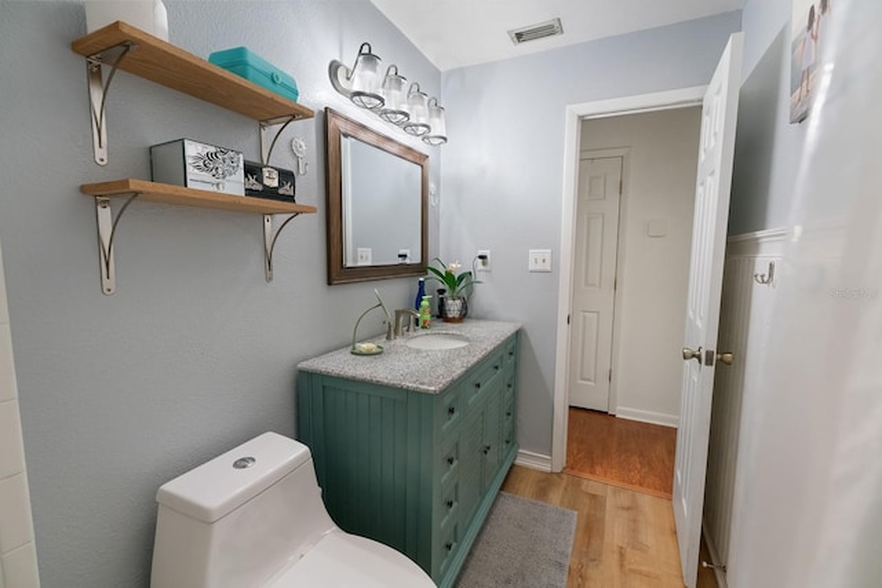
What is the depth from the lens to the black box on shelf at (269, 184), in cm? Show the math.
Edge pixels: (244, 178), (295, 185)
Real size parallel to the image plane ≈ 14.8 cm
Size in pixels = √((295 - 244)² + (185 - 178)²) = 51 px
Focal length ≈ 390 px
Depth = focal length · real size / size in pixels = 390 · 14.8 / 51 = 113.2 cm
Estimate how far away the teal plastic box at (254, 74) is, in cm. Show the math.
Edge pixels: (209, 54), (299, 97)
Real size parallel to the image plane ≈ 26.0 cm
Size in pixels = √((299 - 209)² + (97 - 54)²) = 100 px
Depth = focal length · real size / size in pixels = 390 · 26.0 / 100 = 101.4 cm
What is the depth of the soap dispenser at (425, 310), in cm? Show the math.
Edge pixels: (424, 295), (424, 329)
Real size parallel to the image plane ≈ 17.7 cm
Size in pixels = 329 - 295 = 34 px
Depth = focal length · real size / size in pixels = 390 · 17.7 / 34 = 203.0 cm
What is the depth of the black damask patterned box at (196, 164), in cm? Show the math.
Edge pixels: (149, 156), (244, 173)
Real size parallel to the image plane ≈ 23.1 cm
Size in pixels = √((244 - 149)² + (173 - 156)²) = 97 px
Depth = focal length · real size / size in pixels = 390 · 23.1 / 97 = 92.9 cm
